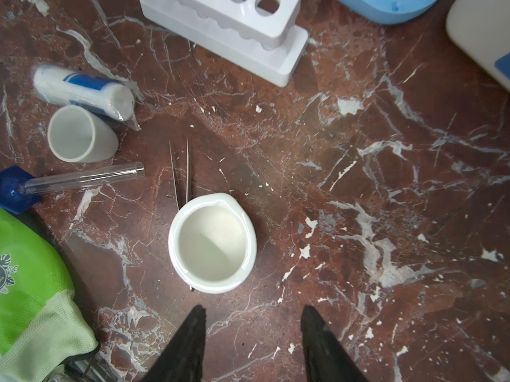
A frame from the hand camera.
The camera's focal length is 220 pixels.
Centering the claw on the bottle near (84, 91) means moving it 14.2 cm to the left and 7.7 cm up.
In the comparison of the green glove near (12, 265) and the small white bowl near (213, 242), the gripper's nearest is the small white bowl.
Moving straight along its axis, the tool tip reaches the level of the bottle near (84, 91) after 14.3 cm.
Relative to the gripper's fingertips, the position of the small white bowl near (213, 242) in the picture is higher.
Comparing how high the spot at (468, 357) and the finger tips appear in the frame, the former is lower.
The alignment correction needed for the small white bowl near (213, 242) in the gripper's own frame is 3.1 cm to the left and 3.4 cm down.
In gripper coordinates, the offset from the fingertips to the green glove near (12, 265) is 23.4 cm to the left, 6.9 cm down and 10.1 cm forward.
